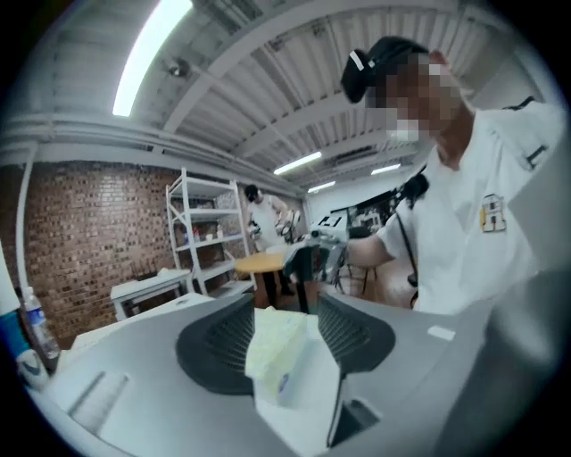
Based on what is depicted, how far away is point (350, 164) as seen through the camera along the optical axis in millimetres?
4235

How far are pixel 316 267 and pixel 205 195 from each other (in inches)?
107.11

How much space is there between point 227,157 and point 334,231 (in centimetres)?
306.3

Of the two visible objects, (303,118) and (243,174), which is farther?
(243,174)

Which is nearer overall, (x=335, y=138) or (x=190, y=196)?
(x=190, y=196)

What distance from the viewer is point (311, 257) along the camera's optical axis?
28.3 cm

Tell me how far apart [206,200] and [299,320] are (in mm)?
2764

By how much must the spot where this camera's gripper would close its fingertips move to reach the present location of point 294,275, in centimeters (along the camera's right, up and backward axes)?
(0.9, -4.6, -15.9)

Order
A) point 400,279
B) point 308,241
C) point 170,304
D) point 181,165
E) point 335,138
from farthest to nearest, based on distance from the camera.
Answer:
1. point 335,138
2. point 181,165
3. point 400,279
4. point 170,304
5. point 308,241

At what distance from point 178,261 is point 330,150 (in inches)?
174.06

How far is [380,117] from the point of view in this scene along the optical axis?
225.5cm

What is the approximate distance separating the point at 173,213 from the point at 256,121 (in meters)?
2.188

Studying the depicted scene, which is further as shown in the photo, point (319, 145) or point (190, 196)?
point (319, 145)

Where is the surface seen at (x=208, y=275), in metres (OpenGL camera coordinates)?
(-1.023, -0.631, -1.564)

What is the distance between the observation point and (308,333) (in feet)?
0.851

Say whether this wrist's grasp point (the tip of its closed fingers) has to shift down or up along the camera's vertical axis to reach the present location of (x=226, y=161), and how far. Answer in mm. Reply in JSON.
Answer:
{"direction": "up", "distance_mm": 1478}

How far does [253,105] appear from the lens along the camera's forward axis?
170.6 centimetres

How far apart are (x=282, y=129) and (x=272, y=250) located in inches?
87.00

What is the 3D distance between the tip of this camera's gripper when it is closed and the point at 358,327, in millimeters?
60

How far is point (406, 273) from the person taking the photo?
5.054ft

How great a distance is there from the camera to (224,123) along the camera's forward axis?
1.938 meters

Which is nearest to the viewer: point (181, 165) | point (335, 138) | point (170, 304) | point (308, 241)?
point (308, 241)

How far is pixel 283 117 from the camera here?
214.2cm

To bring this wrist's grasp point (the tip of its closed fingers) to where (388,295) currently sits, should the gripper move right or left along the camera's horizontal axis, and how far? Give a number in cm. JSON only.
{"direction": "right", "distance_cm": 119.3}

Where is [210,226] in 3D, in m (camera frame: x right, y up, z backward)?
(-1.477, 0.020, -2.401)

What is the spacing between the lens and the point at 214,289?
2119 millimetres

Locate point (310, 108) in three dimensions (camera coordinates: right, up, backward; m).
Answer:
(0.426, 2.079, -1.880)
